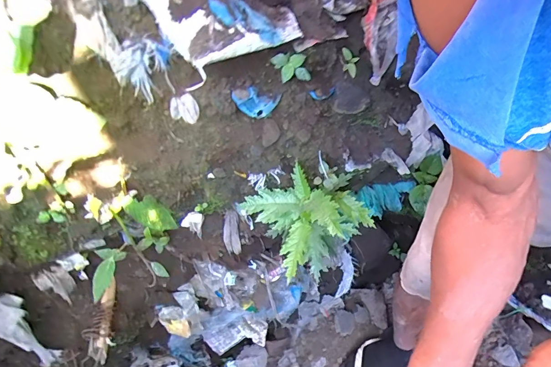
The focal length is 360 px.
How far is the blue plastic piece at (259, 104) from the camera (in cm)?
54.8
